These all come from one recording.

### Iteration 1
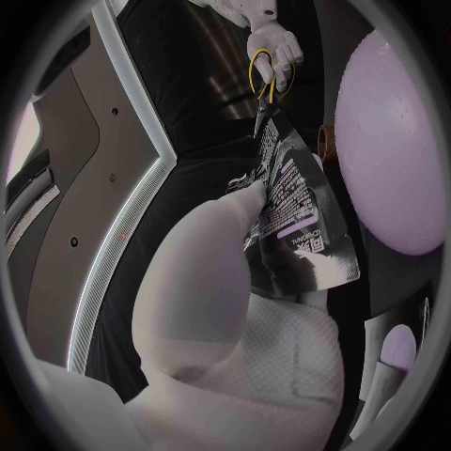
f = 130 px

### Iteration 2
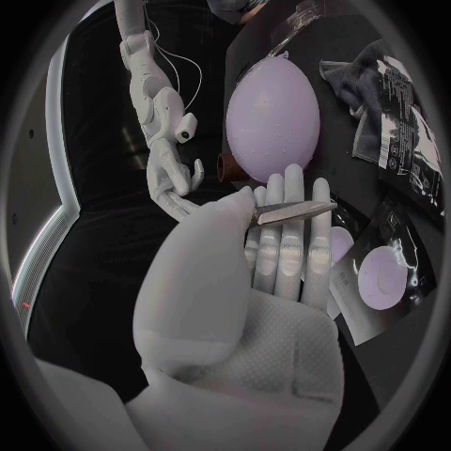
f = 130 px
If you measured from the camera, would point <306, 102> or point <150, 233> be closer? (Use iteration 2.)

point <306, 102>

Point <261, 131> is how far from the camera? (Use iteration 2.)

0.136 meters

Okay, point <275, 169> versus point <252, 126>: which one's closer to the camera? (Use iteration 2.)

point <252, 126>

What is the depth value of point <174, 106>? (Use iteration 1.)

1.085 meters

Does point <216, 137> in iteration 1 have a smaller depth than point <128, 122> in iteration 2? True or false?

false

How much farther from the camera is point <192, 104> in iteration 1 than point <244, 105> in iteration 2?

0.894 meters

